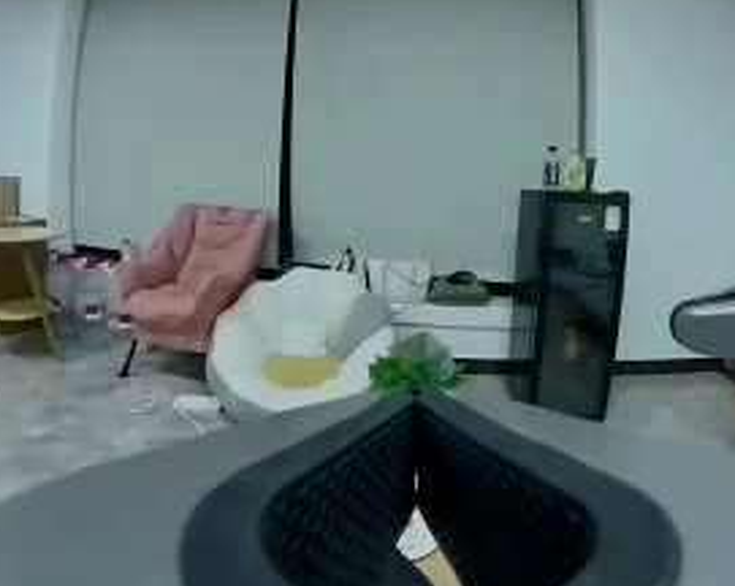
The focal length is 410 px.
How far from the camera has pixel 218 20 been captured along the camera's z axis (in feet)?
7.141

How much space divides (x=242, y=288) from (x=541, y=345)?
1.442m

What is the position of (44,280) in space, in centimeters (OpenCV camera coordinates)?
(-201.2, 1.6, 227.8)

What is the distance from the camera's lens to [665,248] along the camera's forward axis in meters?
1.911

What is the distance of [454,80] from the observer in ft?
6.739

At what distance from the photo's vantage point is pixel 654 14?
61.93 inches

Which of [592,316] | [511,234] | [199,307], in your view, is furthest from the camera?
[511,234]

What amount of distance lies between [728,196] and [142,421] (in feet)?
10.375

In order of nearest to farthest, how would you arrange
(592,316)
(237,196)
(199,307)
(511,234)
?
1. (592,316)
2. (199,307)
3. (511,234)
4. (237,196)

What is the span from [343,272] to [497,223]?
0.908 metres

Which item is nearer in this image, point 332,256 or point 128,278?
point 128,278

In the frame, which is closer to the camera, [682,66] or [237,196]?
[682,66]

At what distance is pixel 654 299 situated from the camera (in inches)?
78.67

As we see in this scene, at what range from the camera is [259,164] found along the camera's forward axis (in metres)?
2.378

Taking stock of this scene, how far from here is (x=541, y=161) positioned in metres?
2.091

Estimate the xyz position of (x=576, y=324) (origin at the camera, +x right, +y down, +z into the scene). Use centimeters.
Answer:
(87.0, 15.9, 162.9)

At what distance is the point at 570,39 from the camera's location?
1867 mm

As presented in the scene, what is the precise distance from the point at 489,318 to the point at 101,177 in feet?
8.955

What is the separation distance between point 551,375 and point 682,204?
1.217 m

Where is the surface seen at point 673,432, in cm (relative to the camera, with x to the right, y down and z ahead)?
(134.4, 70.0, 159.1)

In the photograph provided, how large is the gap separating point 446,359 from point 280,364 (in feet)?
4.148

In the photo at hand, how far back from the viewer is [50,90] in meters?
2.289

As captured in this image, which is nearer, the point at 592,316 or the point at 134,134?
the point at 592,316
